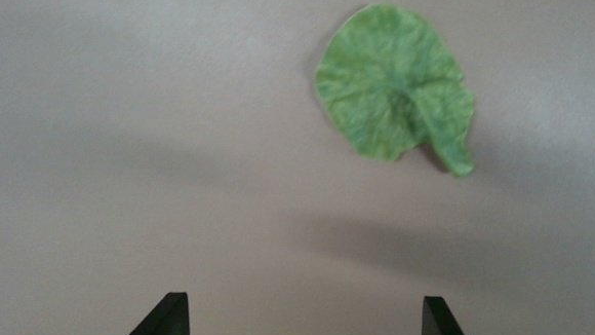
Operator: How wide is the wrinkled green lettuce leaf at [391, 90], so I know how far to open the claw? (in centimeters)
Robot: 12.1 centimeters, roughly.
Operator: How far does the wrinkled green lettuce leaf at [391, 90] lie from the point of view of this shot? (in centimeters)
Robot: That's 30.8 centimeters.
